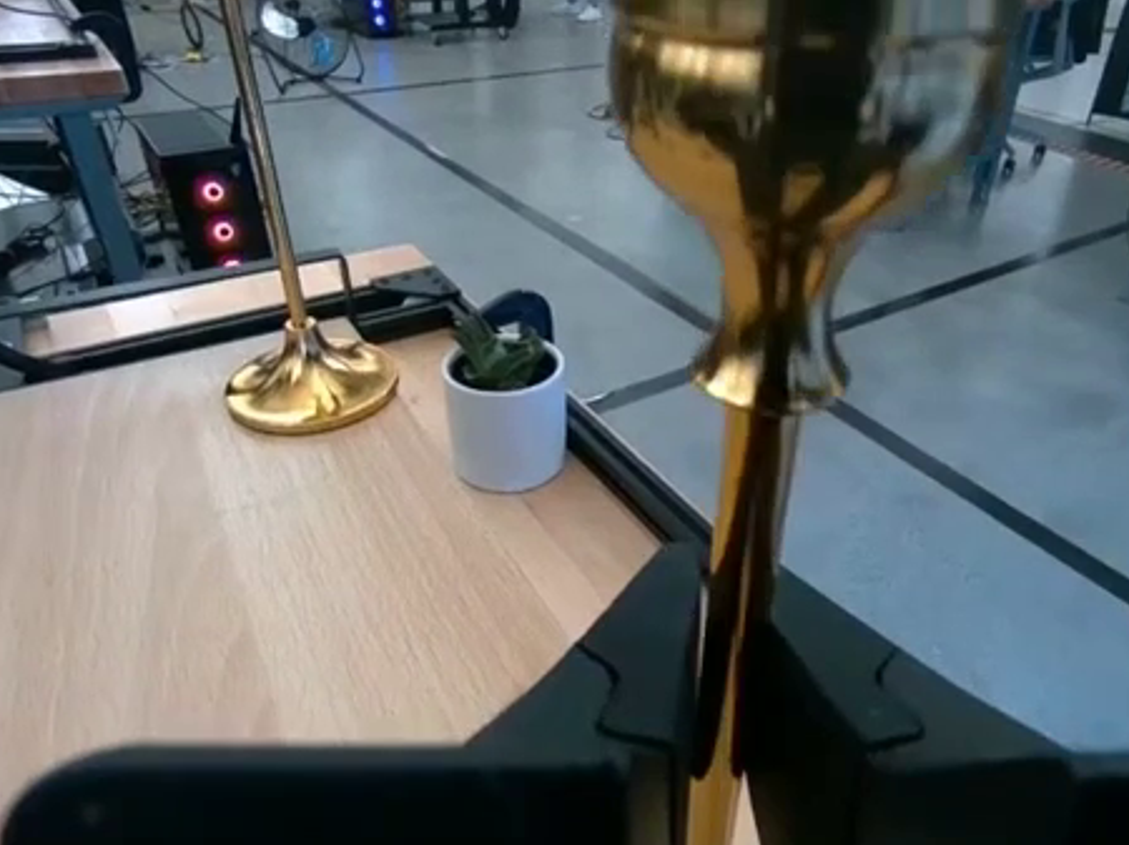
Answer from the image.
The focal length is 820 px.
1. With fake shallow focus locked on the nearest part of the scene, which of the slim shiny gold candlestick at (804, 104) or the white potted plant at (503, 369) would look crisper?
the slim shiny gold candlestick
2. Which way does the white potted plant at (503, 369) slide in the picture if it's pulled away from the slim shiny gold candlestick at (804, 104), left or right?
left
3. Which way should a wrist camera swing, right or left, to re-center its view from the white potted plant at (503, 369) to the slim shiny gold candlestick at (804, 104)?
right
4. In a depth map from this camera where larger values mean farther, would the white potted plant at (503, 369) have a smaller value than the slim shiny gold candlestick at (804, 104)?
no
